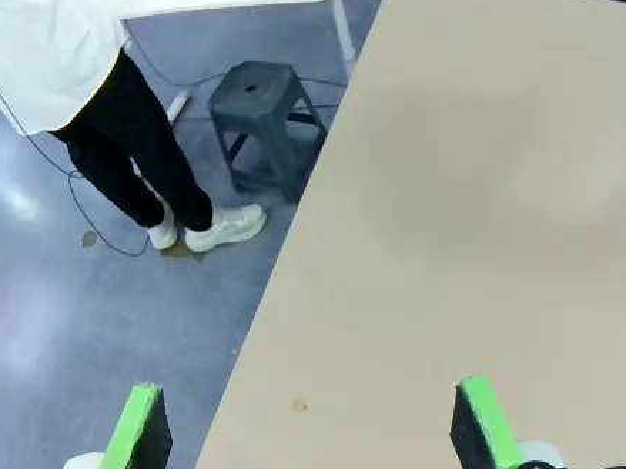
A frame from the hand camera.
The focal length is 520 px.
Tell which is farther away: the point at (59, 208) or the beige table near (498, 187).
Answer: the point at (59, 208)
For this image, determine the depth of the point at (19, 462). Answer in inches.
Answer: 62.5 in
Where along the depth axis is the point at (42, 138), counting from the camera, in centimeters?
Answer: 258.7 cm
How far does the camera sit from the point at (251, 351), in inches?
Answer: 26.4 in
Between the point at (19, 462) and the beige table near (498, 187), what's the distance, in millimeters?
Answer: 1864 mm
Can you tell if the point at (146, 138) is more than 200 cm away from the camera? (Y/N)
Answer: N
